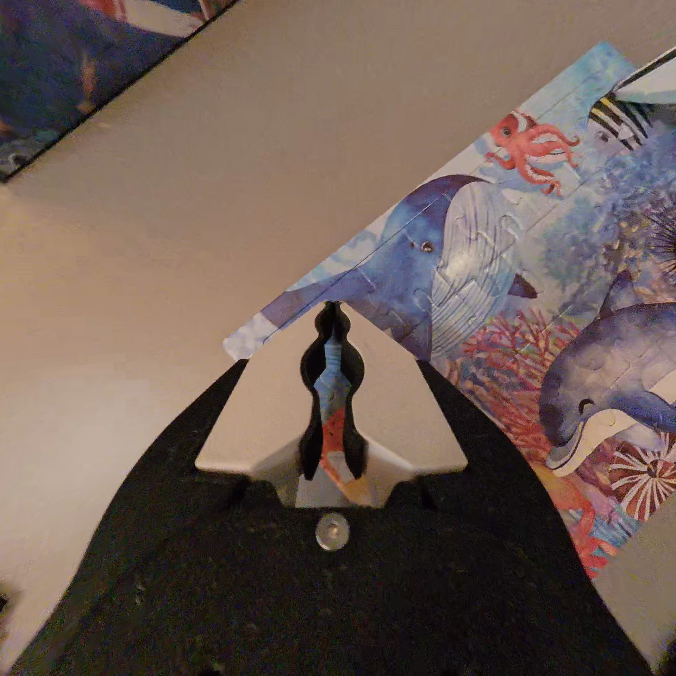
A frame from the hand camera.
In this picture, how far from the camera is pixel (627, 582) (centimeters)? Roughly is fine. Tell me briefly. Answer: The z-distance from the camera to pixel (627, 582) is 15 cm.
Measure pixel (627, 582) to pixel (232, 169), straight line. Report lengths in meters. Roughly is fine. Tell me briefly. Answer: Pixel (627, 582) and pixel (232, 169) sit about 0.31 m from each other.
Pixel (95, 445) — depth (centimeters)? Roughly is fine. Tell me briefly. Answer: The distance between the lens and pixel (95, 445) is 14 cm.
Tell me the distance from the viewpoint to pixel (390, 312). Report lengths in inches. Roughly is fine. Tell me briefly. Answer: Pixel (390, 312) sits 6 in from the camera.
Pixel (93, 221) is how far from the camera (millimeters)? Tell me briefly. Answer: Pixel (93, 221) is at a depth of 154 mm.
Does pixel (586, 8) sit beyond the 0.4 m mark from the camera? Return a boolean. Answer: False
